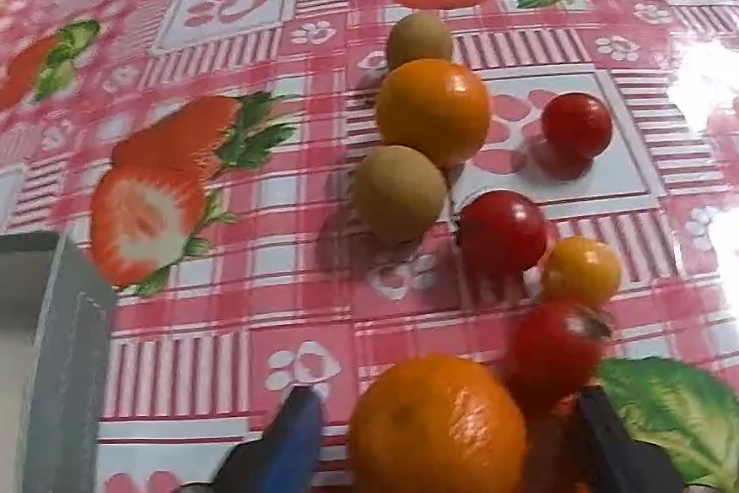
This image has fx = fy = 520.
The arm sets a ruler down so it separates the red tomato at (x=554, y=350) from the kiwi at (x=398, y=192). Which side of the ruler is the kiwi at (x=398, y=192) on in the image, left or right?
Left.
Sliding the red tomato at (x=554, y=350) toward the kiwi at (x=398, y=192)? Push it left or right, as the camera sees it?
Left.
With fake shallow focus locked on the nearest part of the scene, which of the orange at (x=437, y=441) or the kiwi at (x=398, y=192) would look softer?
The kiwi.
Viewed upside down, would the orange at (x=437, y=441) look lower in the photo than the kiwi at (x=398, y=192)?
No.
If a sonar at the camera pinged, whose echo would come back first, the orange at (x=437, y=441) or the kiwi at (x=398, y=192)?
The orange.
